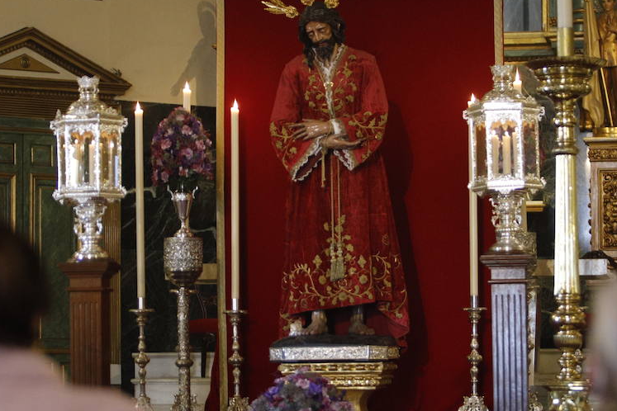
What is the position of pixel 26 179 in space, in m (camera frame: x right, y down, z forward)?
(-2.17, -0.20, 11.04)

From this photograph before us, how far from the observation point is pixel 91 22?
11.3 metres

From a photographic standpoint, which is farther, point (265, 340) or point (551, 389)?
point (265, 340)

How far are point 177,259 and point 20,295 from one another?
5.08 metres

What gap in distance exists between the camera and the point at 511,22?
1176cm

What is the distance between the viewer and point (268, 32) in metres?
8.35

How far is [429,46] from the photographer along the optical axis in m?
8.14

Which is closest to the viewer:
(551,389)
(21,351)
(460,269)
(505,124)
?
(21,351)

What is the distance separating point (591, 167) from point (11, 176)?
443cm

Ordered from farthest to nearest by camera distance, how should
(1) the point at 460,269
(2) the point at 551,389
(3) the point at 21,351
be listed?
1. (1) the point at 460,269
2. (2) the point at 551,389
3. (3) the point at 21,351

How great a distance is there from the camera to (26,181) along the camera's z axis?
11.0 metres

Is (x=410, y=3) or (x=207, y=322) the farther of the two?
(x=207, y=322)

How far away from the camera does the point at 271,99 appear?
8.25m

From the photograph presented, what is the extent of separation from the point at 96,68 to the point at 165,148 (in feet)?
13.0

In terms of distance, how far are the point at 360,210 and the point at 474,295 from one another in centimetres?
81

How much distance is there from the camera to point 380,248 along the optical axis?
25.2ft

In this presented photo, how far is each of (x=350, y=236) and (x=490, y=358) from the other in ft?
3.32

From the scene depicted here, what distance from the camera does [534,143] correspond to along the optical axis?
645cm

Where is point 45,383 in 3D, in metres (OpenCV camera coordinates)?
(-0.37, 0.25, 2.03)

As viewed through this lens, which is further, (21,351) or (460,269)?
(460,269)

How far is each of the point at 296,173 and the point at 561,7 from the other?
9.80 feet

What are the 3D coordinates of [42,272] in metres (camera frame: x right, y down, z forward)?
(-0.39, 0.10, 2.11)

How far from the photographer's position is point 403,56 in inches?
322
